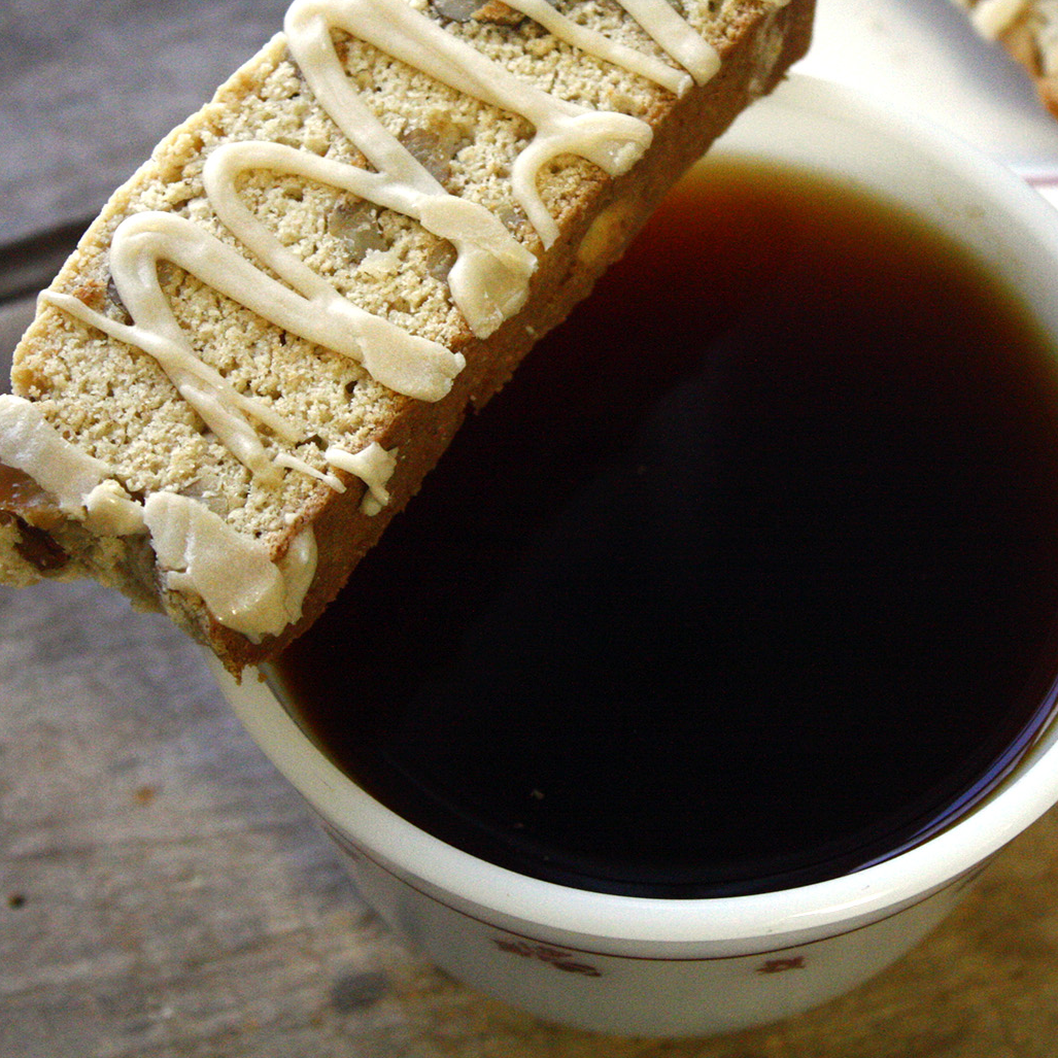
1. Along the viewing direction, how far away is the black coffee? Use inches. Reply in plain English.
About 9.8 in from the camera.
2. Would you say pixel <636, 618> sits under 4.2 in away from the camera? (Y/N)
N
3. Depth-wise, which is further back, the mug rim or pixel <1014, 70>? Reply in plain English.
Pixel <1014, 70> sits farther back.
